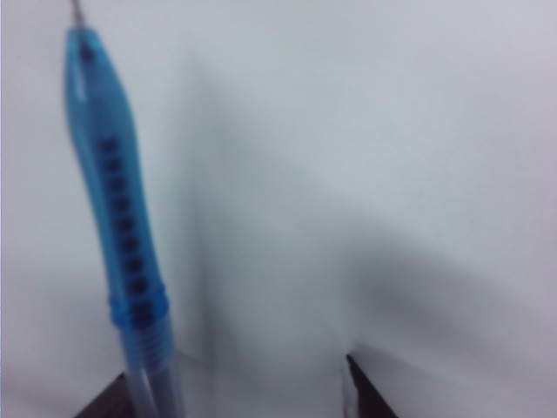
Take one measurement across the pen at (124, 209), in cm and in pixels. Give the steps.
Real size ≈ 1.2 cm
Edges: (94, 216), (145, 205)
Size in pixels = √((145 - 94)² + (216 - 205)²) = 52 px
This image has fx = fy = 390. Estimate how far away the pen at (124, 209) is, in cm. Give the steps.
Depth = focal length × real size / size in pixels = 390 × 1.2 / 52 = 9.0 cm
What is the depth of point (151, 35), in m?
0.082
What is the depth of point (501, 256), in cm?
9.4
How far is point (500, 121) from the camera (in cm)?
8.5
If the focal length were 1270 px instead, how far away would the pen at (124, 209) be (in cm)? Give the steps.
Depth = focal length × real size / size in pixels = 1270 × 1.2 / 52 = 29.3 cm
